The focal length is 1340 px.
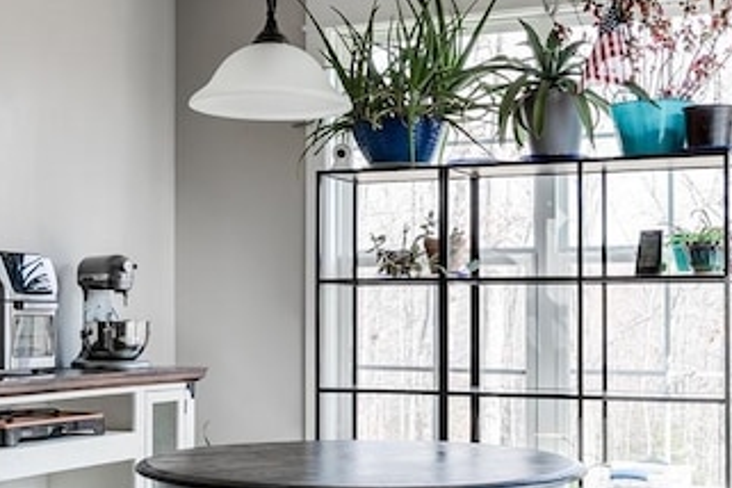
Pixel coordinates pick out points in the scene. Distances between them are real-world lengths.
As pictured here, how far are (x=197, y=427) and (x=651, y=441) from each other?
1846 mm

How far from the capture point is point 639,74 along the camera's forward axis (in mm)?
4716

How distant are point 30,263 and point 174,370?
0.72 metres

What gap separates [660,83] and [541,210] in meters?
0.62

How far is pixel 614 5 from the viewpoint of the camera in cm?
470

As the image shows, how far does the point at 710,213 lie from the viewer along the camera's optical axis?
4683mm

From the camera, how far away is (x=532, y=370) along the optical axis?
4.88m

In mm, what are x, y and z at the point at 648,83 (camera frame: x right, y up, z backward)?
(975, 554, -4720)

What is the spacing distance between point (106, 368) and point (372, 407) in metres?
1.13

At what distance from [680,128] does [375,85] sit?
3.39 ft

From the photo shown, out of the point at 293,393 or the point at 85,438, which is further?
the point at 293,393

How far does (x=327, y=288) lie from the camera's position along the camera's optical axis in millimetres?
5262

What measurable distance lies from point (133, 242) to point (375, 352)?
1059 millimetres

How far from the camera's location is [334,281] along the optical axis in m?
4.91

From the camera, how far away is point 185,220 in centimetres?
554

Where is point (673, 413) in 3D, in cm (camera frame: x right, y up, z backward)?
(107, -59, -472)

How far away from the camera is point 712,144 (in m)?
4.34

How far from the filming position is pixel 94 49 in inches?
201

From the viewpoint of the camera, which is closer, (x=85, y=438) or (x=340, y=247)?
(x=85, y=438)

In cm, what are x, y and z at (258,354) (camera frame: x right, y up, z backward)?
(-43, -44, -537)
